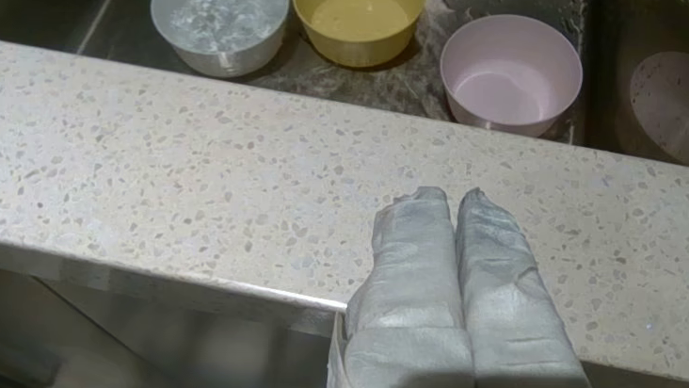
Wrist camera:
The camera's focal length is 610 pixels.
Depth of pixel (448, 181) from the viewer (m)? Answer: 0.266 m.
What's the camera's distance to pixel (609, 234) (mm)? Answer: 250 mm.
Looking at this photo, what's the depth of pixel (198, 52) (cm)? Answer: 55.7 cm.
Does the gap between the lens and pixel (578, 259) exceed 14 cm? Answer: Yes.
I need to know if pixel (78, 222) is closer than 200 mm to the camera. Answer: No.
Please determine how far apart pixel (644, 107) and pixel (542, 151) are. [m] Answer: 0.177 m.
